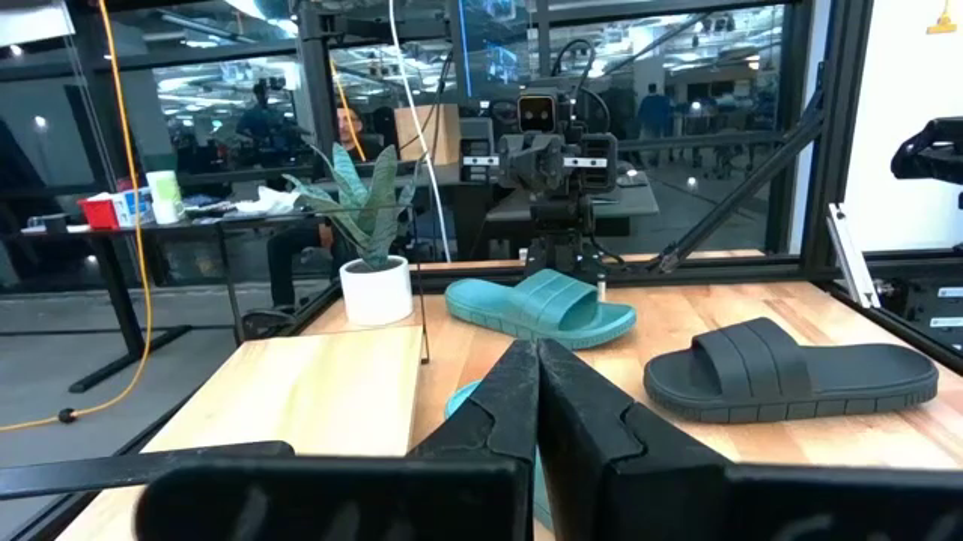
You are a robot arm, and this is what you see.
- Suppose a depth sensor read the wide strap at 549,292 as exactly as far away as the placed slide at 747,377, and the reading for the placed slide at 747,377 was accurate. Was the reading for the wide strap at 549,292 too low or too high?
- Too low
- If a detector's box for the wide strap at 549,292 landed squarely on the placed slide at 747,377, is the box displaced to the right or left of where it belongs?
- Right
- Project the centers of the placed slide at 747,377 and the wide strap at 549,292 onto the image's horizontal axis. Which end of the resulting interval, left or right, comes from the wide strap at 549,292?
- Left
